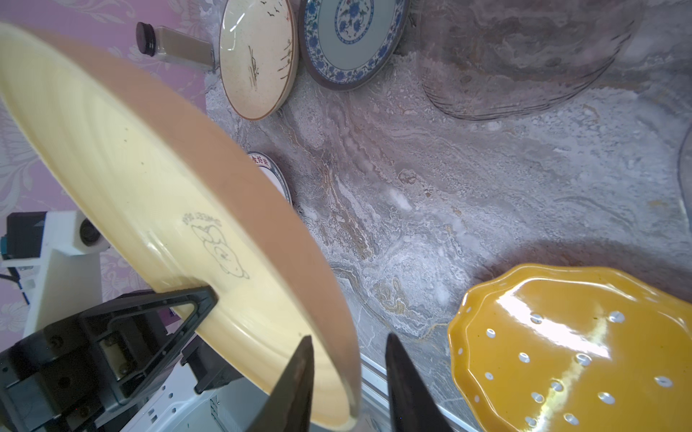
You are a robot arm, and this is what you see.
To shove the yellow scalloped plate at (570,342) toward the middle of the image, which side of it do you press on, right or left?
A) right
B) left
A
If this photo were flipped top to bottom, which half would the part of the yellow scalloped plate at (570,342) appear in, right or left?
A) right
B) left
A
